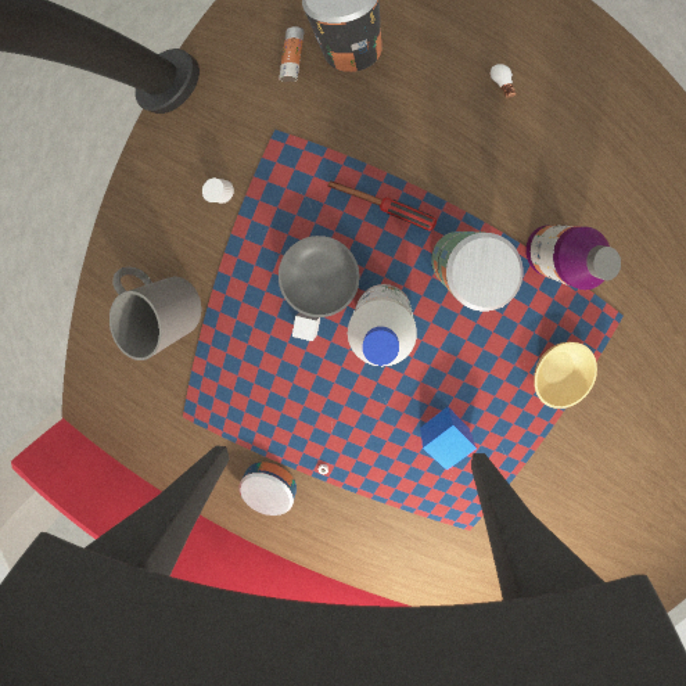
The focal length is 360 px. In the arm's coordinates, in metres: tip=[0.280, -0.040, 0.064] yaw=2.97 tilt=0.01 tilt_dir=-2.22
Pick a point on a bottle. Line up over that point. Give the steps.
Bottle: pixel (381, 323)
Going straight down, the gripper lands at: (367, 342)
Gap right in the picture: about 0.011 m
Gap up in the picture: about 0.011 m
Picture right, in the arm's axes = (cos(yaw), sin(yaw)) = (cos(2.97), sin(2.97)) = (-0.985, 0.171)
Picture up, in the arm's axes = (-sin(yaw), cos(yaw)) = (-0.171, -0.985)
Move = gap right * picture right + gap up * picture up = 0.011 * (-0.985, 0.171) + 0.011 * (-0.171, -0.985) = (-0.013, -0.009) m
Target = tip + move = (0.280, -0.040) + (-0.013, -0.009) = (0.267, -0.049) m
Length of the move = sqrt((-0.013)^2 + (-0.009)^2) = 0.016 m
Already lined up (within 0.02 m)? 0.016 < 0.02, so yes
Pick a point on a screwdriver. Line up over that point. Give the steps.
Screwdriver: pixel (392, 207)
Going straight down, the gripper lands at: (367, 342)
Gap right in the picture: about 0.020 m
Gap up in the picture: about 0.114 m
Picture right, in the arm's axes = (cos(yaw), sin(yaw)) = (cos(2.97), sin(2.97)) = (-0.985, 0.171)
Picture up, in the arm's axes = (-sin(yaw), cos(yaw)) = (-0.171, -0.985)
Move = gap right * picture right + gap up * picture up = 0.020 * (-0.985, 0.171) + 0.114 * (-0.171, -0.985) = (-0.039, -0.109) m
Target = tip + move = (0.280, -0.040) + (-0.039, -0.109) = (0.241, -0.149) m
Length of the move = sqrt((-0.039)^2 + (-0.109)^2) = 0.116 m
Already lined up (within 0.02 m)? 0.116 >= 0.02, so no
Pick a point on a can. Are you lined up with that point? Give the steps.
Can: pixel (478, 268)
Going straight down, the gripper lands at: (367, 342)
Gap right in the picture: about 0.089 m
Gap up in the picture: about 0.061 m
Picture right, in the arm's axes = (cos(yaw), sin(yaw)) = (cos(2.97), sin(2.97)) = (-0.985, 0.171)
Picture up, in the arm's axes = (-sin(yaw), cos(yaw)) = (-0.171, -0.985)
Move = gap right * picture right + gap up * picture up = 0.089 * (-0.985, 0.171) + 0.061 * (-0.171, -0.985) = (-0.098, -0.045) m
Target = tip + move = (0.280, -0.040) + (-0.098, -0.045) = (0.182, -0.085) m
Length of the move = sqrt((-0.098)^2 + (-0.045)^2) = 0.108 m
Lined up (within 0.02 m)? 0.108 >= 0.02, so no
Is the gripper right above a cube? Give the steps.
Cube: pixel (305, 327)
Going straight down, the gripper lands at: (367, 342)
Gap right in the picture: about -0.077 m
Gap up in the picture: about -0.017 m (measured parallel to the ground, though from here the point appears above the landing spot)
Picture right, in the arm's axes = (cos(yaw), sin(yaw)) = (cos(2.97), sin(2.97)) = (-0.985, 0.171)
Picture up, in the arm's axes = (-sin(yaw), cos(yaw)) = (-0.171, -0.985)
Move = gap right * picture right + gap up * picture up = -0.077 * (-0.985, 0.171) + (-0.017) * (-0.171, -0.985) = (0.079, 0.004) m
Target = tip + move = (0.280, -0.040) + (0.079, 0.004) = (0.359, -0.036) m
Length of the move = sqrt(0.079^2 + 0.004^2) = 0.079 m
Lined up (within 0.02 m)? 0.079 >= 0.02, so no
